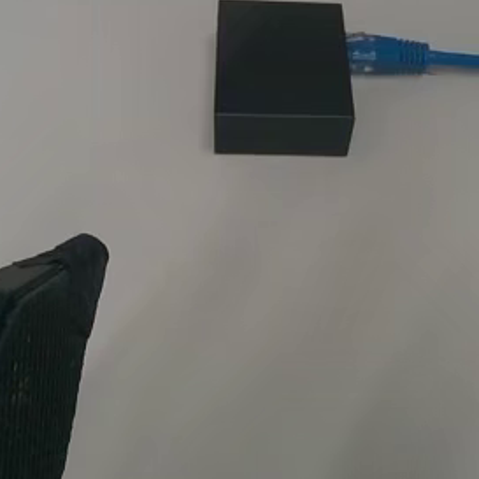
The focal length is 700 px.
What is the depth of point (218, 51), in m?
0.223
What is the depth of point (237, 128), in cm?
21.3
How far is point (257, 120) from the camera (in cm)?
21.2
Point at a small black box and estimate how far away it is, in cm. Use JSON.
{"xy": [285, 86], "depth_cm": 21.6}
